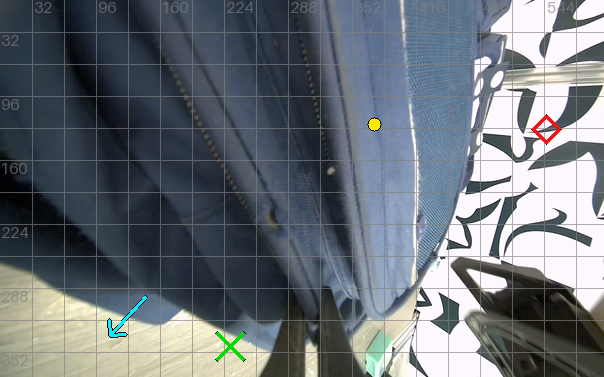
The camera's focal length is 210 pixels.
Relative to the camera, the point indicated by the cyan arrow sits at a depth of 12.1cm.
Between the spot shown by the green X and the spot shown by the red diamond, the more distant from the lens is the spot shown by the red diamond.
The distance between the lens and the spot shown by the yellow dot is 6.2cm.
